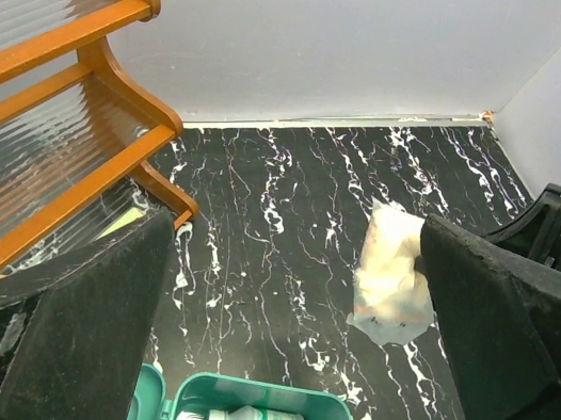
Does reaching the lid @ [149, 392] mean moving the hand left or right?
left
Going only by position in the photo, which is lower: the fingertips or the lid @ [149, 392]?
the lid @ [149, 392]
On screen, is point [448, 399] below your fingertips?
yes
